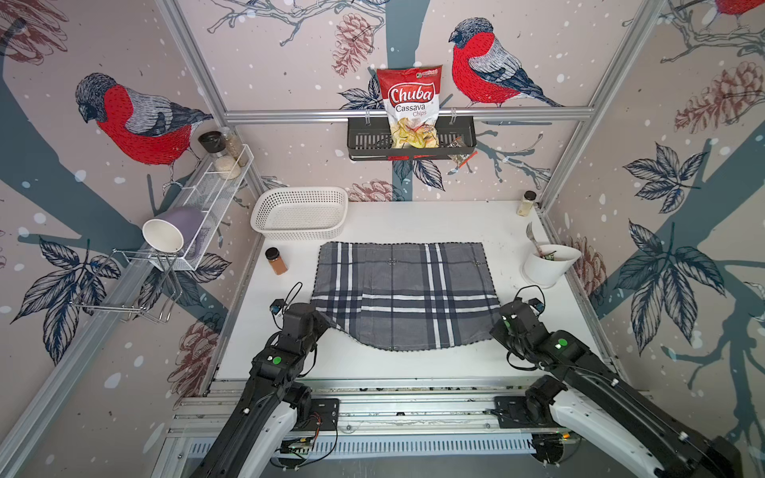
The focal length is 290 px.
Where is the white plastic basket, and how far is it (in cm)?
(281, 213), 122.1 cm
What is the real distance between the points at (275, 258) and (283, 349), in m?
0.418
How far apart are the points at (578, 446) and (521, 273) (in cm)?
48.1
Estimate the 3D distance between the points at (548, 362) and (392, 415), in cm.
43.3
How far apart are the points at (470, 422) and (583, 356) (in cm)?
35.8
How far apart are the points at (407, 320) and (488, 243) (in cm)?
44.4
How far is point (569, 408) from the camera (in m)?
0.602
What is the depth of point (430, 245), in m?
1.102
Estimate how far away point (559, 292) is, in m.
0.973
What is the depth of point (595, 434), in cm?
55.0
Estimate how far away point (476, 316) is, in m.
0.926
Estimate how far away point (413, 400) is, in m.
0.781
